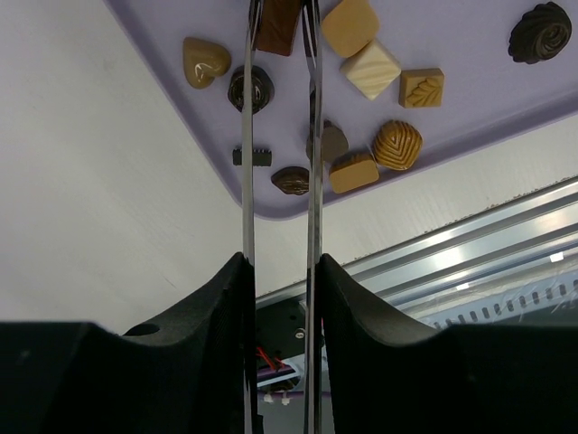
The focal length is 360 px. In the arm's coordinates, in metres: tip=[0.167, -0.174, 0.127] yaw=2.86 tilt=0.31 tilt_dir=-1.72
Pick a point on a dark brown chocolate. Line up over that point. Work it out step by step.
Dark brown chocolate: pixel (292, 180)
Going straight down, the gripper lands at: (290, 154)
Offset right in the picture ≈ 0.002 m
Offset up in the picture ≈ -0.016 m
Picture right, in the arm's axes = (cos(yaw), sin(yaw)) = (cos(2.86), sin(2.86)) = (-0.961, 0.278)
Picture up, in the arm's axes = (-sin(yaw), cos(yaw)) = (-0.278, -0.961)
Move = offset right * picture right + offset up * picture up = 0.002 * (-0.961, 0.278) + (-0.016) * (-0.278, -0.961) = (0.003, 0.016) m
New position = tip + move = (0.167, -0.174) + (0.003, 0.016) = (0.170, -0.158) m
Length of the move = sqrt(0.003^2 + 0.016^2) = 0.016 m
Lined up before the move (within 0.02 m)? 0.016 < 0.02, so yes
